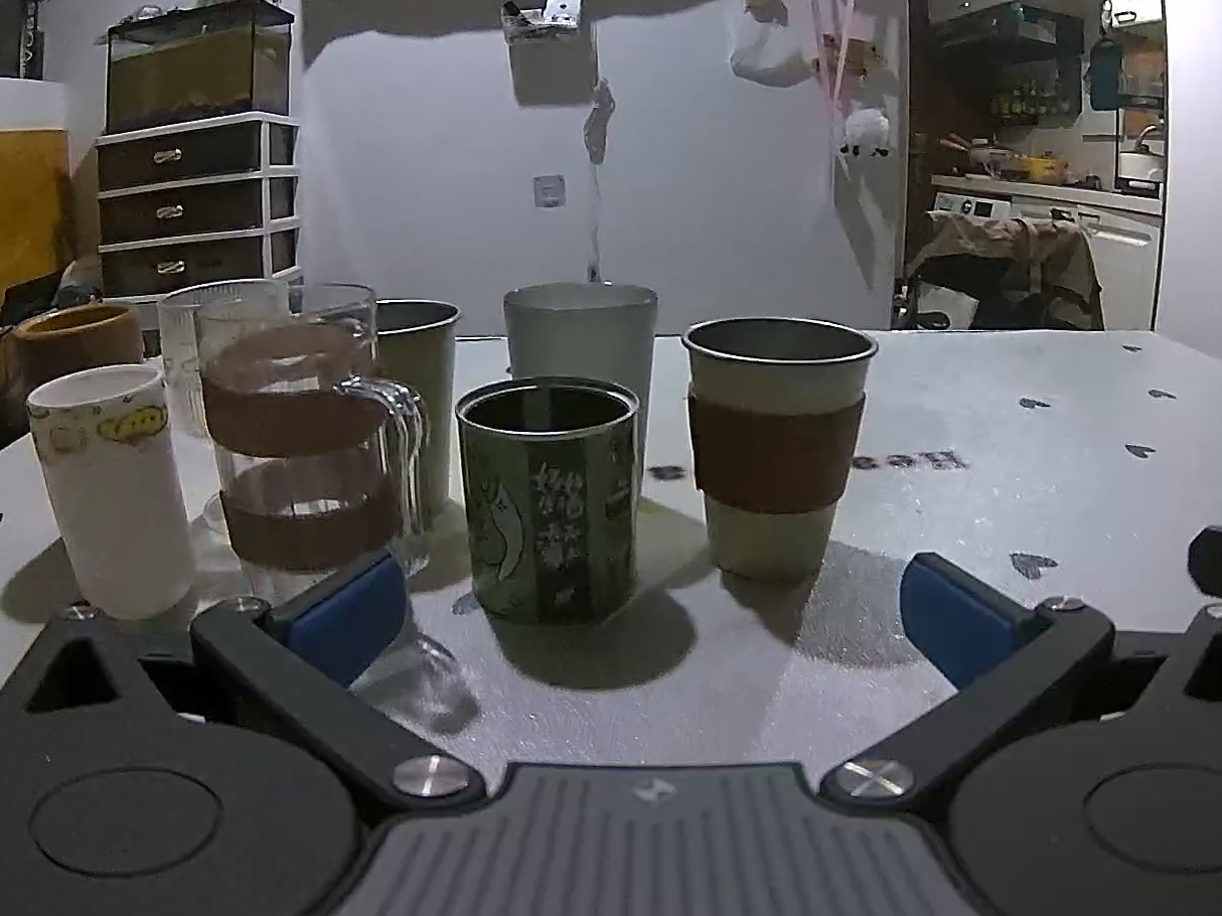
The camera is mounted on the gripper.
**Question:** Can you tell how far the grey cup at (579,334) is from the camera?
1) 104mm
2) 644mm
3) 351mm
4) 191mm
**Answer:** 3) 351mm

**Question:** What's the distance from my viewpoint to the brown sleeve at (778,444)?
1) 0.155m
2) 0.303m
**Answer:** 2) 0.303m

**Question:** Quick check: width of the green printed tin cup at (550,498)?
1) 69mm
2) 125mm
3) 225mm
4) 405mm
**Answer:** 1) 69mm

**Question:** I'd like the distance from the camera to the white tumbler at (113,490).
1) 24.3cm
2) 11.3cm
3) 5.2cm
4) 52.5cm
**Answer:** 1) 24.3cm

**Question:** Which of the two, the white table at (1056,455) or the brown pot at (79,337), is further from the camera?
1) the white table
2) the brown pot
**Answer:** 1) the white table

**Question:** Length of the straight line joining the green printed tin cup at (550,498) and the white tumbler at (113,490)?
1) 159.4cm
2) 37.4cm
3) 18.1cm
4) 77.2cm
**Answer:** 3) 18.1cm

